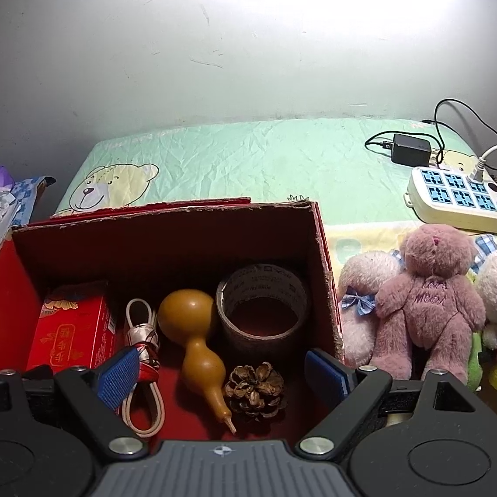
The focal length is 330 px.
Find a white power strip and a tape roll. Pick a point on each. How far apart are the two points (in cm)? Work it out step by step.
White power strip: pixel (443, 196), depth ≈ 36.4 cm
Tape roll: pixel (258, 280), depth ≈ 32.0 cm
Offset in the image plane ≈ 28.7 cm
Depth offset = 36.4 - 32.0 = 4.4 cm
Distance = √(offset in the image plane² + depth offset²) = √(28.7² + 4.4²) = 29.0 cm
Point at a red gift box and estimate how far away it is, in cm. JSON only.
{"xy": [76, 326], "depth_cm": 30.0}
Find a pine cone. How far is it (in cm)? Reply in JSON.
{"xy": [253, 391], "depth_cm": 25.1}
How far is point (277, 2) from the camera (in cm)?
39.3
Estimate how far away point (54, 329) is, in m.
0.300
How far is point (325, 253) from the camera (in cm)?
21.6
